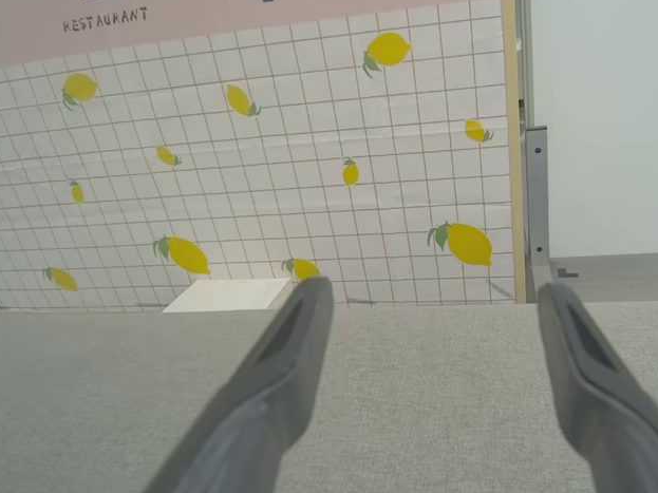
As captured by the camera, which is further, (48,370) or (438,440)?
(48,370)

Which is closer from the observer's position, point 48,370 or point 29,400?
point 29,400

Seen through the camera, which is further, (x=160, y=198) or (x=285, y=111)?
(x=160, y=198)

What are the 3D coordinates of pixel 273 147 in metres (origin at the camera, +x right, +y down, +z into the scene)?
(-0.095, -0.180, 0.977)

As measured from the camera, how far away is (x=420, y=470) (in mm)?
302

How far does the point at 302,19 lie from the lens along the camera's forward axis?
34.04 inches

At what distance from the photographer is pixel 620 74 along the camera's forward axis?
2.843ft

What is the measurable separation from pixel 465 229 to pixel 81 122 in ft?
2.471

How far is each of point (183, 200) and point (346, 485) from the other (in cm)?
86.5

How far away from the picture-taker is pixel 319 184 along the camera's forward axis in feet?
3.218

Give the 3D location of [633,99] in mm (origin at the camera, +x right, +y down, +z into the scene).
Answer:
(551, -268, 876)

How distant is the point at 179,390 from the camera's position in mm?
429

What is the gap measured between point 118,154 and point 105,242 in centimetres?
21.3

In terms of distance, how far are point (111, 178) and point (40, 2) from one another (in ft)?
1.069

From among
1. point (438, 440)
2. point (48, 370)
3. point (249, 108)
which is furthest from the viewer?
point (249, 108)

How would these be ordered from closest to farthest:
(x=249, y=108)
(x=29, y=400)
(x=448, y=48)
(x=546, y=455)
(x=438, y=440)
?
1. (x=546, y=455)
2. (x=438, y=440)
3. (x=29, y=400)
4. (x=448, y=48)
5. (x=249, y=108)

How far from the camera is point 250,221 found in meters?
1.060

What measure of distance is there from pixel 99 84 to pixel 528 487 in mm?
1011

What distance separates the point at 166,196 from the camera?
43.14 inches

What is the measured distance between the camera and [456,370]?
0.379 meters

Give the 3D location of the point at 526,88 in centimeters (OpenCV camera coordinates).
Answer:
(34.1, -27.5, 86.5)

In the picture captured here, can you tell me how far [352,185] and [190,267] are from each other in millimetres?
412

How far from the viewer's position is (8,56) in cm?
106.1
